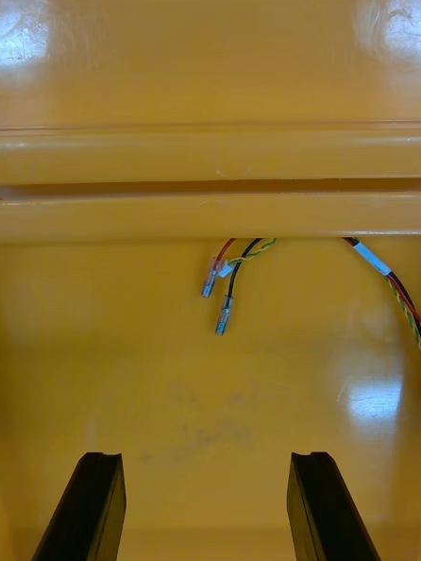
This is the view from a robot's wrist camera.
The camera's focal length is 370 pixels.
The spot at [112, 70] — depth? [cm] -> 16.7 centimetres.
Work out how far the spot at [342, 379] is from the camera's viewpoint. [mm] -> 226 millimetres.
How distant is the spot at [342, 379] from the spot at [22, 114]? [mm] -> 224 millimetres.
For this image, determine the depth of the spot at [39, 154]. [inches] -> 4.6 inches.
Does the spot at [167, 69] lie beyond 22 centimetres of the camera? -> No.
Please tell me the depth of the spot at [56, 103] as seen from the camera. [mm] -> 171 millimetres.
